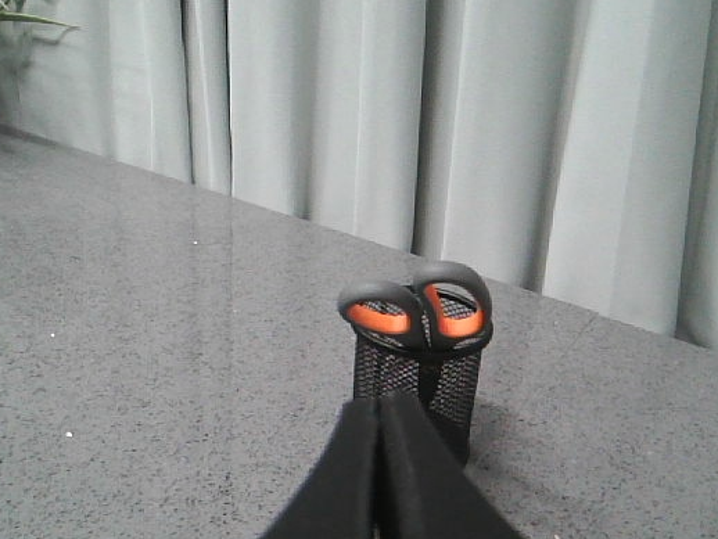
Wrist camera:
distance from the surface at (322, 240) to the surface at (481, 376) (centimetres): 29.9
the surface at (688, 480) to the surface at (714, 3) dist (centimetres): 38.1
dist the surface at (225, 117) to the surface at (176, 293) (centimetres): 31.1
